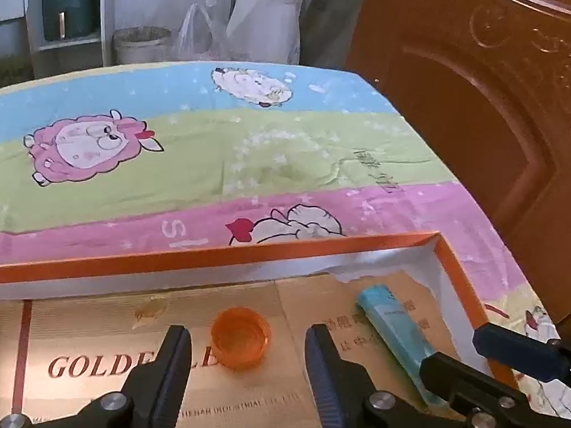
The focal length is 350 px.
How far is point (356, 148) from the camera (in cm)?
31.9
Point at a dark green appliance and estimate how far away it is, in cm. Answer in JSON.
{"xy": [70, 0], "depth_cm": 102.0}
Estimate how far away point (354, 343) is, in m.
0.182
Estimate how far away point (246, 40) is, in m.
1.150
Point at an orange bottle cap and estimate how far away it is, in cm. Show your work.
Pixel: (240, 333)
Edge pixels: (211, 325), (265, 350)
Span in the image = √((265 − 211)² + (350 − 325)²) = 60 px
True span ≈ 2.9 cm
Depth = focal length × true span / span in the image = 350 × 2.9 / 60 = 16.9 cm
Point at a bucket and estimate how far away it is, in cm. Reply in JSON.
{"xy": [135, 43], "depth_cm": 128.4}
